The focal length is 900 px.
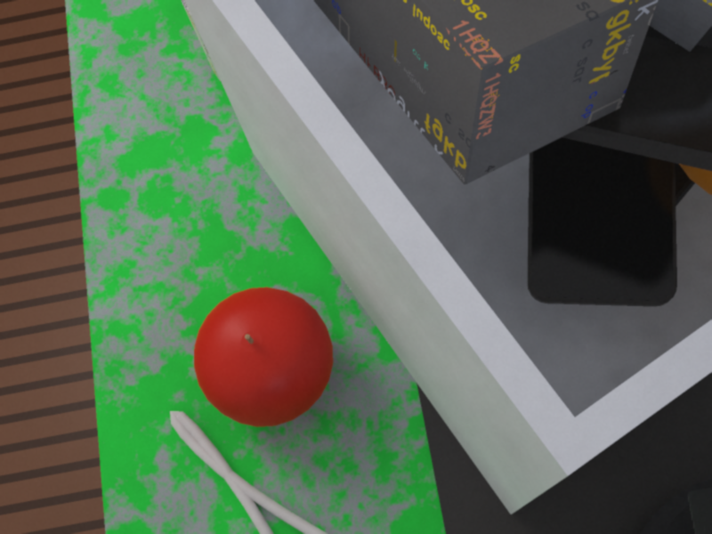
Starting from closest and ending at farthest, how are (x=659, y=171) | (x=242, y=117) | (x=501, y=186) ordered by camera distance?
(x=659, y=171) < (x=242, y=117) < (x=501, y=186)

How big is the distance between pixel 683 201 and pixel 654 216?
8.5 centimetres

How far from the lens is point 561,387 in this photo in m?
0.49

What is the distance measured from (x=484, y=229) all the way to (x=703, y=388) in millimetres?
148

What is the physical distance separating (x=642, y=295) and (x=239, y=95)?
0.22 m

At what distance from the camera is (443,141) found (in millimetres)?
340

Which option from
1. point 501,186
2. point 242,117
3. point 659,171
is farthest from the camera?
point 501,186

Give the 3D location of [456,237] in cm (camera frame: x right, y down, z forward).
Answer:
(5.8, -1.7, 52.3)

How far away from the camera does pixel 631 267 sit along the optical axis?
17.36 inches

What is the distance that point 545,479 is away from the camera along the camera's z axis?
12.11 inches

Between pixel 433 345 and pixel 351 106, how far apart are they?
0.783 ft

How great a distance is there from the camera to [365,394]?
1.654 feet

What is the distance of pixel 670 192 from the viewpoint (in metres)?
0.45

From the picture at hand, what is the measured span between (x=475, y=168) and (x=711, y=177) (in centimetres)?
13.8

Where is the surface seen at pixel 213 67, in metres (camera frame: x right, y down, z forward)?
(-0.088, -0.124, 0.557)

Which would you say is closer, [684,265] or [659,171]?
[659,171]

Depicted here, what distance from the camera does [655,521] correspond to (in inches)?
17.67

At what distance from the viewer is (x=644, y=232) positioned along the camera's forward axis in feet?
1.46

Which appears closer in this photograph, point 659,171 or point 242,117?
point 659,171

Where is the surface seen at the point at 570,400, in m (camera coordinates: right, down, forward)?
(0.116, 0.073, 0.488)

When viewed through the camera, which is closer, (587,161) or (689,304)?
(587,161)

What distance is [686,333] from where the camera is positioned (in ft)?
1.62
